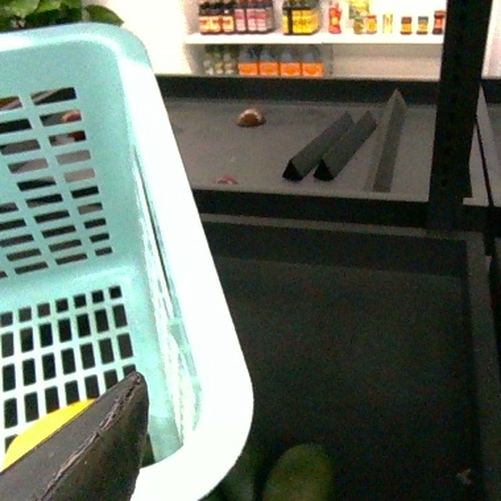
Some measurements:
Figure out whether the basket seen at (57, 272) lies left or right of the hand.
left
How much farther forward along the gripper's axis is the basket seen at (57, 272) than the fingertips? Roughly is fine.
about 28 centimetres
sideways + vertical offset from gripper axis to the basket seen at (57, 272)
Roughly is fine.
22 centimetres left / 13 centimetres down
